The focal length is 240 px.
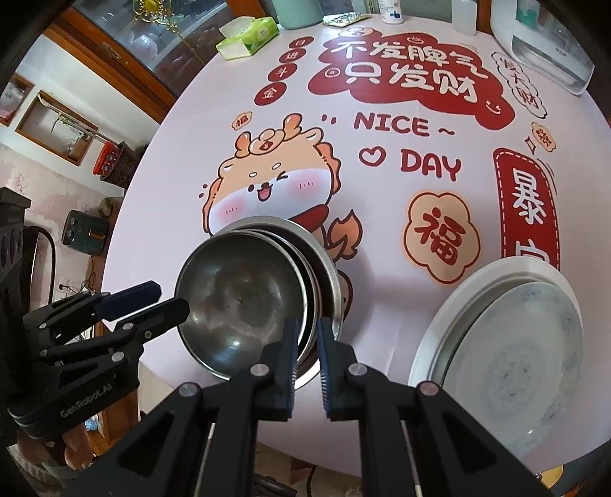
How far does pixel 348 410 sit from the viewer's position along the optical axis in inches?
2.56

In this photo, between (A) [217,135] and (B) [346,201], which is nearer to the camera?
(B) [346,201]

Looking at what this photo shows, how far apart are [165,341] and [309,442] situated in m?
0.226

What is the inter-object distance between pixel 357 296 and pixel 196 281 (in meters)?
0.138

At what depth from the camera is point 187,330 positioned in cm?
15.9

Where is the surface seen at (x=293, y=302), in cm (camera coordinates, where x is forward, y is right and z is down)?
(15.1, -0.8, 2.6)

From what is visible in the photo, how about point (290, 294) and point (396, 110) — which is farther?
point (396, 110)

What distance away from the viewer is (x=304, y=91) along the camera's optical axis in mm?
284

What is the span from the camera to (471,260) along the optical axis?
0.181 m

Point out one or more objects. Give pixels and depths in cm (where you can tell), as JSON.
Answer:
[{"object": "grey patterned plate", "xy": [527, 344]}, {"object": "white plate", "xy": [431, 328], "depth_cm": 16.8}]

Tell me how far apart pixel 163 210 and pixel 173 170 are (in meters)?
0.076

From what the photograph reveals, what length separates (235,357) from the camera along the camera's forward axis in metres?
0.154

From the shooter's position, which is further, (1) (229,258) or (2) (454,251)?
(2) (454,251)

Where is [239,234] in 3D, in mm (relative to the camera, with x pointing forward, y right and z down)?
(152, -45, -19)

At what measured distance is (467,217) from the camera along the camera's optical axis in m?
0.189

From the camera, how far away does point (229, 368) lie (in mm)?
147

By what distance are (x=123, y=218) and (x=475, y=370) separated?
23.69 inches

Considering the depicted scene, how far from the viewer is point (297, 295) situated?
15.1cm
